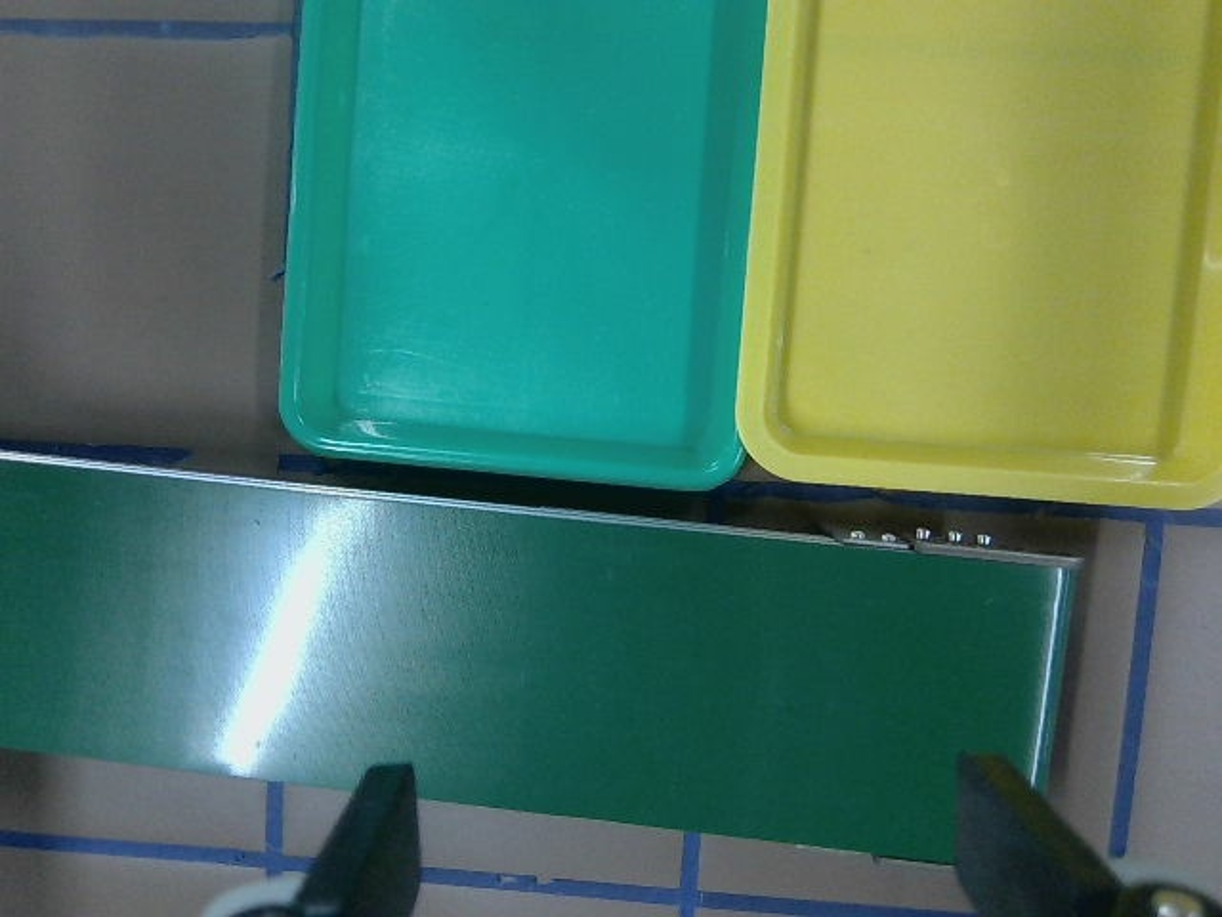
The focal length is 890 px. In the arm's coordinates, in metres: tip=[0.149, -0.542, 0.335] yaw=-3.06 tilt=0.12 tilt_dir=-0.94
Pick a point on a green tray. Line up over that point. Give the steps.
Green tray: at (520, 218)
Where the gripper would land: (676, 572)
Offset right in the image ≈ -0.080 m
Offset up in the image ≈ 0.186 m
Image right, in the arm's axes = (cos(yaw), sin(yaw)) = (cos(-3.06), sin(-3.06)) = (-0.997, -0.082)
Image up, in the arm's axes = (-sin(yaw), cos(yaw)) = (0.082, -0.997)
Move = offset right × image right + offset up × image up = -0.080 × (-0.997, -0.082) + 0.186 × (0.082, -0.997) = (0.095, -0.179) m
Target = tip + move = (0.149, -0.542) + (0.095, -0.179) = (0.244, -0.721) m
Length of the move = √(0.095² + (-0.179)²) = 0.203 m
Lined up before moving (within 0.02 m)? 0.203 ≥ 0.02, so no
